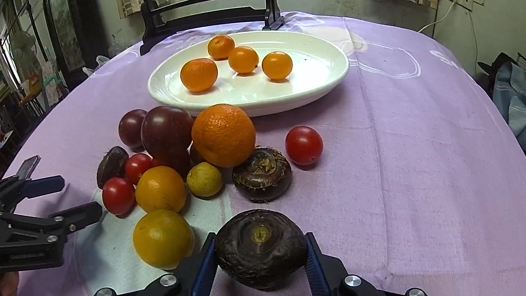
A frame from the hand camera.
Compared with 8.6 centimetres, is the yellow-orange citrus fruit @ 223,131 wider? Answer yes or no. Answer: no
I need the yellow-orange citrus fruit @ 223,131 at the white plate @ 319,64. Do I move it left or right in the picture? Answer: right
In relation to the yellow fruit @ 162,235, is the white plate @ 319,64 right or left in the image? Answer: right
